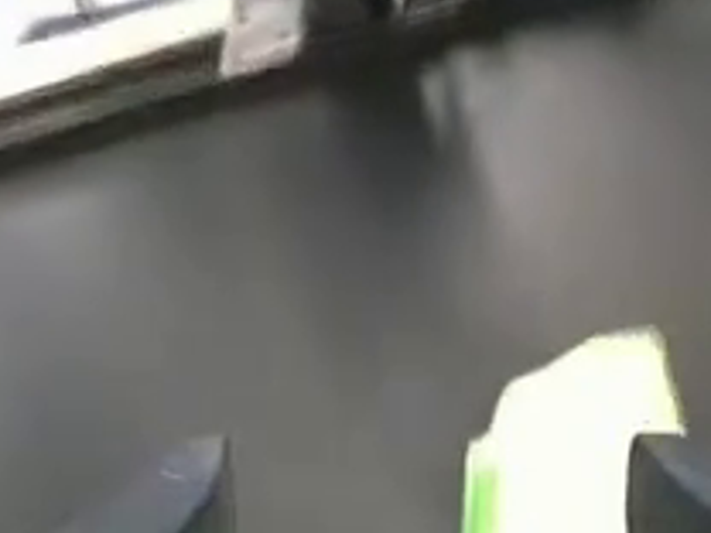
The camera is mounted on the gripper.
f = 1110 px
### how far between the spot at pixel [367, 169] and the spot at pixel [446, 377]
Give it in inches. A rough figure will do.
7 in

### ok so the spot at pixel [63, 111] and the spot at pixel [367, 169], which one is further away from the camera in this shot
the spot at pixel [63, 111]

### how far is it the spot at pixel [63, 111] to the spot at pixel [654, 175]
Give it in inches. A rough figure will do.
16 in

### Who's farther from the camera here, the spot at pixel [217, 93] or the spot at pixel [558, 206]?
the spot at pixel [217, 93]

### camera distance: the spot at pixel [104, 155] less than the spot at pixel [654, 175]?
no

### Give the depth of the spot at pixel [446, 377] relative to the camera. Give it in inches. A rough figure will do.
18 in

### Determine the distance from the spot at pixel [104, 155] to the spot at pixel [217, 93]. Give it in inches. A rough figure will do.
3 in

